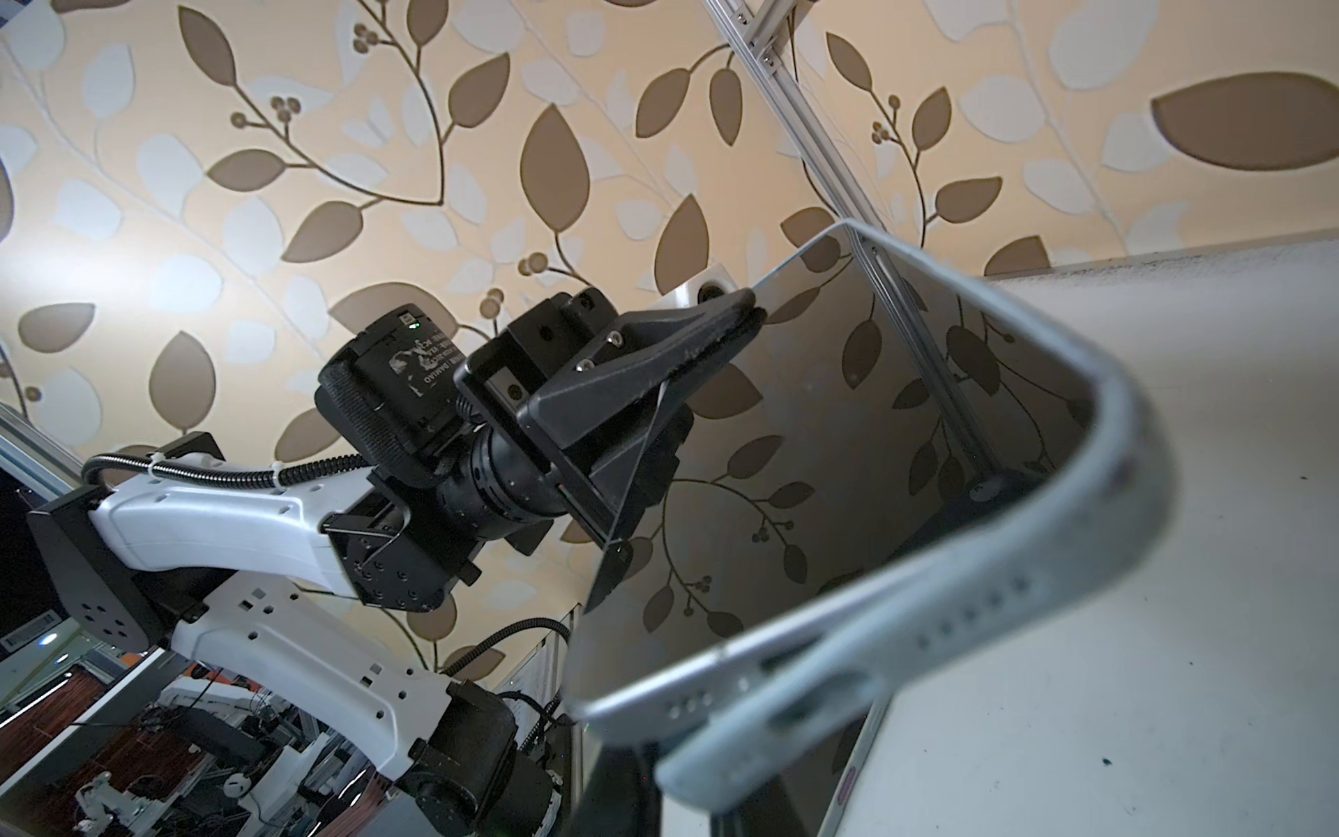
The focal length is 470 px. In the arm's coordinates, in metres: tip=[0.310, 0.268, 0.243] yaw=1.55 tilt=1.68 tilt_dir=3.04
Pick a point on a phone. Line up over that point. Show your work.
Phone: pixel (746, 646)
Spot straight below the gripper: below the picture
Error right in the picture ≈ 0.033 m
Error up in the picture ≈ -0.036 m (measured in the arm's xy plane; from this camera angle, the point appears above the landing spot)
Picture right, in the arm's axes = (cos(yaw), sin(yaw)) = (cos(1.55), sin(1.55)) = (0.021, 1.000)
Picture up, in the arm's axes = (-sin(yaw), cos(yaw)) = (-1.000, 0.021)
Move = error right × picture right + error up × picture up = 0.033 × (0.021, 1.000) + (-0.036) × (-1.000, 0.021) = (0.037, 0.032) m
Goal = tip + move = (0.310, 0.268) + (0.037, 0.032) = (0.347, 0.300) m
Length of the move = √(0.037² + 0.032²) = 0.049 m
Lined up already (within 0.02 m)? 0.049 ≥ 0.02, so no
